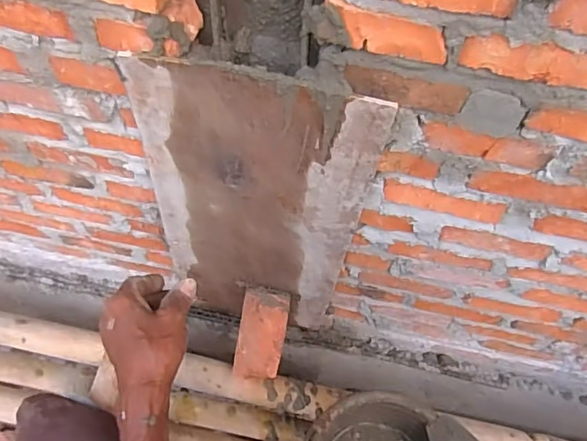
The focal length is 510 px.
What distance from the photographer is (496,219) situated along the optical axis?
655mm

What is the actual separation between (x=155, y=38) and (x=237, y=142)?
0.514ft

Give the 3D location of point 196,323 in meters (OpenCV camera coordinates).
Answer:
(-0.212, 0.225, 1.103)

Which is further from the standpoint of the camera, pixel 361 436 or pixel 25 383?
pixel 25 383

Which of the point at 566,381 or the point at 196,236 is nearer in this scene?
the point at 196,236

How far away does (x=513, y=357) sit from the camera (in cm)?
101.2

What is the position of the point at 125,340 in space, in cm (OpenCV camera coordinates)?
(-14.5, 10.4, 43.6)

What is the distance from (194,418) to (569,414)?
2.589 feet

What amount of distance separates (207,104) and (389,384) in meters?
0.804

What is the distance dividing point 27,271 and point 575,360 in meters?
1.140

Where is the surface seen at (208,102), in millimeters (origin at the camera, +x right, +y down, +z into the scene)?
(-97, -134, 575)

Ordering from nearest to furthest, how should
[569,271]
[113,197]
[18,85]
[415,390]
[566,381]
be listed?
[18,85] < [569,271] < [113,197] < [566,381] < [415,390]

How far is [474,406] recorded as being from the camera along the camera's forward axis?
3.820 feet

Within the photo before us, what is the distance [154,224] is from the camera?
2.804 ft

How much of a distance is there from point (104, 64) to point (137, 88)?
4.6cm

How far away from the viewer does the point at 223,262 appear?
88.4 cm

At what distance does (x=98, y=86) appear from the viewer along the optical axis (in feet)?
1.972

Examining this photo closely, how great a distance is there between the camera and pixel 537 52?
1.491 feet

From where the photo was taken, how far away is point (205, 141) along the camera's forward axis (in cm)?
62.8

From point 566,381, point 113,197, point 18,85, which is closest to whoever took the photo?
point 18,85

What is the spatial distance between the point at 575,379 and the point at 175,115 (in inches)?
36.87

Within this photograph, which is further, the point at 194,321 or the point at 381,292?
the point at 194,321

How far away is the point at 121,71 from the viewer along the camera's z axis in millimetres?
554
